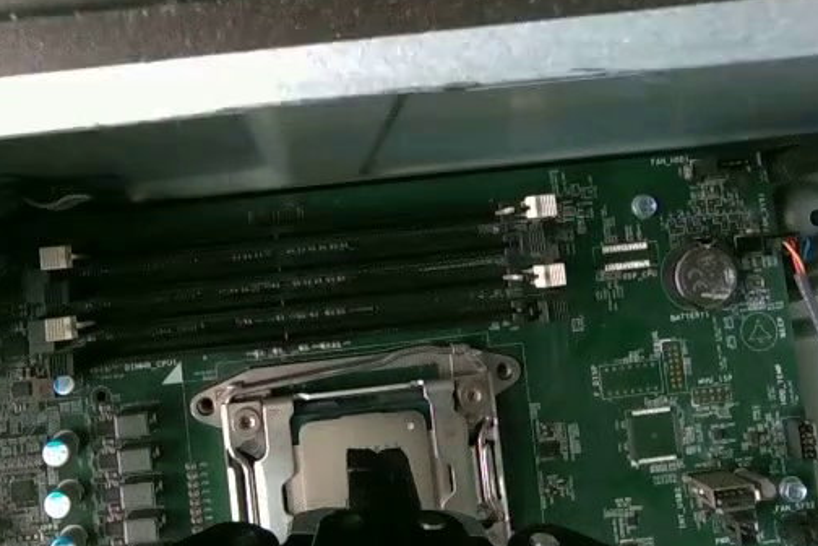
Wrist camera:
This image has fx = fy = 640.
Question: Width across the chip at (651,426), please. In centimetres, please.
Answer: Approximately 1.5 cm.

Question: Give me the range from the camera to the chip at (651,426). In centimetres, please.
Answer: Approximately 20.3 cm.

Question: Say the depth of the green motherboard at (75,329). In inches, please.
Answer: Approximately 7.3 in.

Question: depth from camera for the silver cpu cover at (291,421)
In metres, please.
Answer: Approximately 0.194 m.

